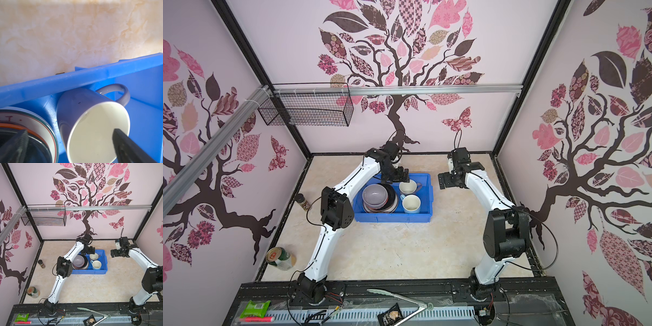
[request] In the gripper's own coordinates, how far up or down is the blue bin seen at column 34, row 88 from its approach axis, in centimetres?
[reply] up by 4.8
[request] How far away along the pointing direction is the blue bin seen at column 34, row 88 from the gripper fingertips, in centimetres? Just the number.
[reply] 0.7
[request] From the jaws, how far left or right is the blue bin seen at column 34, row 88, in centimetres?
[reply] left by 2.7
